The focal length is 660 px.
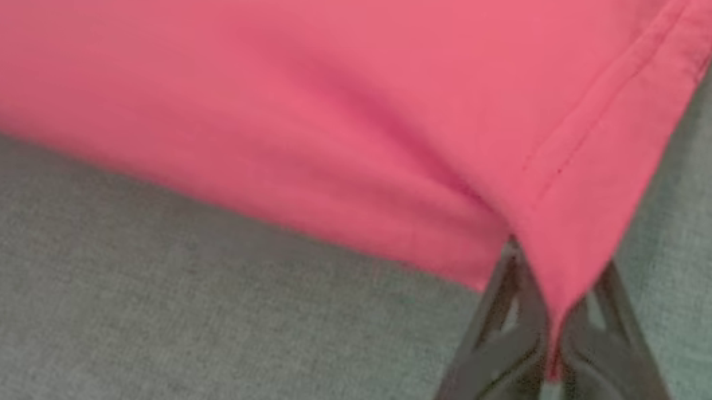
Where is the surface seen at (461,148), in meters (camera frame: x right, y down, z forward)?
(0.023, -0.012, 0.147)

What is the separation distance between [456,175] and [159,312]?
0.096 m

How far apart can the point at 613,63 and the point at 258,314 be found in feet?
0.378

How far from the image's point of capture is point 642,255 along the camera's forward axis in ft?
0.529

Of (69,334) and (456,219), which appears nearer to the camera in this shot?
(456,219)

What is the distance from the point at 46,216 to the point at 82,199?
0.45 inches

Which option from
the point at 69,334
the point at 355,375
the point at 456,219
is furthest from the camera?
the point at 69,334

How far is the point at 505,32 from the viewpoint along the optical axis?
0.184 m

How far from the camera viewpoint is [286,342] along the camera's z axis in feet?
0.594

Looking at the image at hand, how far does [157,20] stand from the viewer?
20.9 cm

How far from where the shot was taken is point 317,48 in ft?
0.612

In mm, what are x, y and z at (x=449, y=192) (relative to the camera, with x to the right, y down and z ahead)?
(20, -2, 144)

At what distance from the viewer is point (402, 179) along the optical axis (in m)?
0.150

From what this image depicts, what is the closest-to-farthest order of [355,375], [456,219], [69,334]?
[456,219] → [355,375] → [69,334]

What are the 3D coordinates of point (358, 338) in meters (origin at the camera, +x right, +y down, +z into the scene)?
(0.001, 0.035, 0.175)

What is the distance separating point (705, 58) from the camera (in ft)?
0.556

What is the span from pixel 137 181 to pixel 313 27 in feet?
0.230

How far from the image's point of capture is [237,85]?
0.608ft

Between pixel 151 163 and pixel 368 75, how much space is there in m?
0.055

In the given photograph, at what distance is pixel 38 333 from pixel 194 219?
49mm

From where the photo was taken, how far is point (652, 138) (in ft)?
0.474

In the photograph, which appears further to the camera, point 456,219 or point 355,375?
point 355,375
